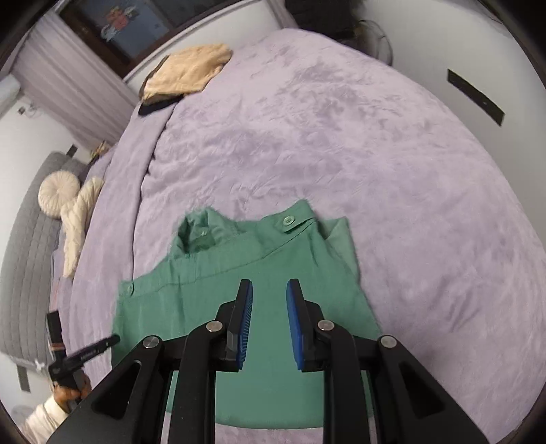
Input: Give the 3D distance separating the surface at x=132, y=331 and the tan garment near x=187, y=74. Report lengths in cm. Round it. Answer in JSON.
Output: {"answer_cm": 101}
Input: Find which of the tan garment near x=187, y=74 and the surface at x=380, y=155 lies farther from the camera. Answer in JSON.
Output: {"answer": "tan garment near x=187, y=74"}
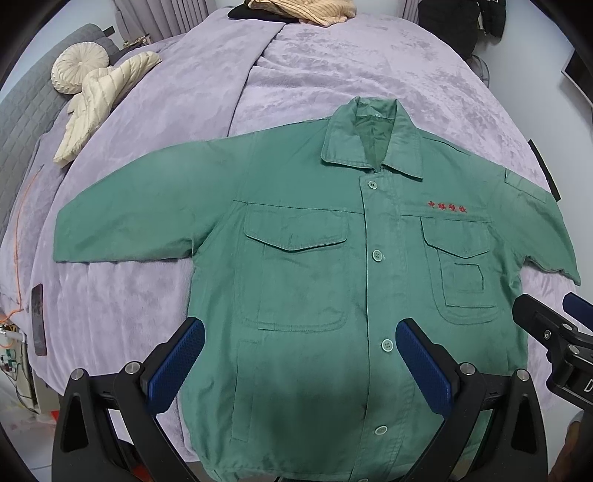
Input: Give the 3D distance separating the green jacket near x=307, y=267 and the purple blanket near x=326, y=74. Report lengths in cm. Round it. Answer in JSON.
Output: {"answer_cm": 45}
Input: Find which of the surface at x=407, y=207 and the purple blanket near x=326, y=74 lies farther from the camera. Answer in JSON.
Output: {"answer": "purple blanket near x=326, y=74"}
